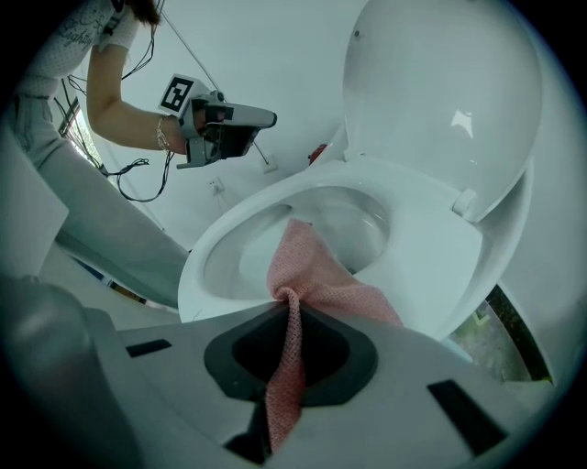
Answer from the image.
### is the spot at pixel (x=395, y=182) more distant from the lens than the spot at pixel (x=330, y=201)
no

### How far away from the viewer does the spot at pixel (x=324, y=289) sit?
The spot at pixel (x=324, y=289) appears at a camera distance of 11.0cm.

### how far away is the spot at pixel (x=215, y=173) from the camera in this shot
The estimated depth of the spot at pixel (x=215, y=173) from the camera is 70.2cm.

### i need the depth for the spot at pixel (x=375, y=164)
Relative to the camera, the spot at pixel (x=375, y=164) sits at a depth of 23.1cm.

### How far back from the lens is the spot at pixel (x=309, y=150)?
From the viewpoint of this photo, the spot at pixel (x=309, y=150) is 76.5cm away.

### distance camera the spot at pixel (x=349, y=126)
Looking through the camera, the spot at pixel (x=349, y=126) is about 28.0cm away.

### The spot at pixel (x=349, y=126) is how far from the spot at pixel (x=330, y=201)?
The distance of the spot at pixel (x=330, y=201) from the spot at pixel (x=349, y=126) is about 19.7cm.

